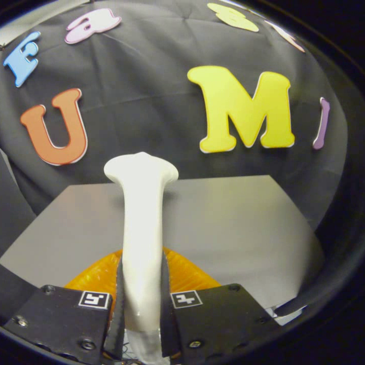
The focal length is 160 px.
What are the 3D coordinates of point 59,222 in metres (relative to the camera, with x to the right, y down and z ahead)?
(-0.212, 0.084, 0.219)

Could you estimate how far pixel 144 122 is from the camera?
44.2 centimetres

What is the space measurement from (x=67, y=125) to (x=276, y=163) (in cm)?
74.3

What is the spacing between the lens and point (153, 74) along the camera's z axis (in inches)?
14.24

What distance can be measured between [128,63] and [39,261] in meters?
0.570

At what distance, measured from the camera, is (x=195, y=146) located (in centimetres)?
49.8

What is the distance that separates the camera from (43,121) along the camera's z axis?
1.209 feet

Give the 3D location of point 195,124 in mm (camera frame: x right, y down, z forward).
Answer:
(46, -196, 460)

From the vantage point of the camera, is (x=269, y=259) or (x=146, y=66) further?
(x=146, y=66)

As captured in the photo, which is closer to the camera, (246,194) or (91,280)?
(91,280)

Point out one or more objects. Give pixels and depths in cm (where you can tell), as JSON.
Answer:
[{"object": "tall white plastic steamer handle", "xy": [142, 222]}, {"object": "grey desk", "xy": [247, 229], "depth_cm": 20.9}, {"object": "black cloth wall", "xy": [140, 86], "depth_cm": 37.9}, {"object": "orange garment", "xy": [188, 273], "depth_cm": 9.7}]

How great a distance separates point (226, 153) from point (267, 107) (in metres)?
0.239

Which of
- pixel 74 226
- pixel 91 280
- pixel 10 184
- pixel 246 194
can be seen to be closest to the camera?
pixel 91 280

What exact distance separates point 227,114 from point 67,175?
1.963 ft

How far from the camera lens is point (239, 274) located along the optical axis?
0.143 metres

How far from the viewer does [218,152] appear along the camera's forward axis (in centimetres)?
50.9

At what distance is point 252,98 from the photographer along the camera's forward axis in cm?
40.4

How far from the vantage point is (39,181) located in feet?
1.511
